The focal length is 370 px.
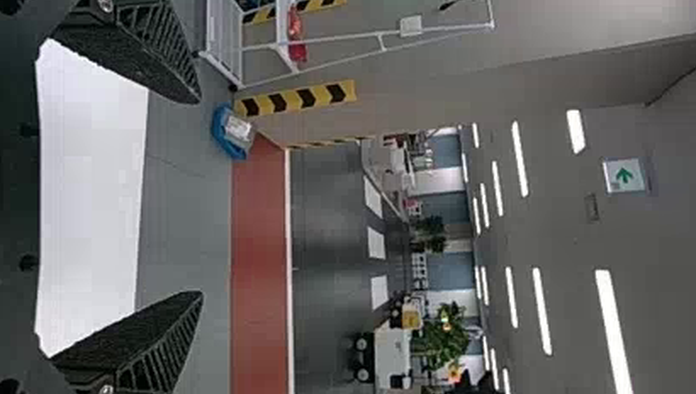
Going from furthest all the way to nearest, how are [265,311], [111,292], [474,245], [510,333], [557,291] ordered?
[474,245], [510,333], [557,291], [265,311], [111,292]

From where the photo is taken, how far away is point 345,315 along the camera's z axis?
184.65 inches

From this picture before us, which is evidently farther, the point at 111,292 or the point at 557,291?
the point at 557,291

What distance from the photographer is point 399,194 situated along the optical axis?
41.118 ft

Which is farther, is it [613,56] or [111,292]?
[613,56]

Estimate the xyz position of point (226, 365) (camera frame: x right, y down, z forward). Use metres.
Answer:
(-0.675, 0.941, 2.044)

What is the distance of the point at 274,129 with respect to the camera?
8.778ft

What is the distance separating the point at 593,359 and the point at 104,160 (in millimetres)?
4877

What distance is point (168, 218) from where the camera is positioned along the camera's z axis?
5.600ft

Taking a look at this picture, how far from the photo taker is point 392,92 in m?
2.222

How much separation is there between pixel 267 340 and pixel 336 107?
65.02 inches

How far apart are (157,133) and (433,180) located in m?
13.624

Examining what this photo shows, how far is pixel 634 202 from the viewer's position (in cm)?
280.3

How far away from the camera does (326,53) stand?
2.272m

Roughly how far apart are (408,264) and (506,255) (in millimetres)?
5700

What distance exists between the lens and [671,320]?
98.18 inches

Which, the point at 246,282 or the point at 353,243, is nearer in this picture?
the point at 246,282

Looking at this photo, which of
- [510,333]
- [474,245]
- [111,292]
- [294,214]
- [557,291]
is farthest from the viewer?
[474,245]

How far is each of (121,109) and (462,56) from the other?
6.423 ft

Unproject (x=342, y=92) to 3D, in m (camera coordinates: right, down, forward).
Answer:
(-0.036, -0.630, 2.220)

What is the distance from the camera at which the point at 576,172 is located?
3.876m

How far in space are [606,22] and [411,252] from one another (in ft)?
43.468

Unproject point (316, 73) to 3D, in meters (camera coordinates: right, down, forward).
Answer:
(-0.193, -0.758, 2.265)
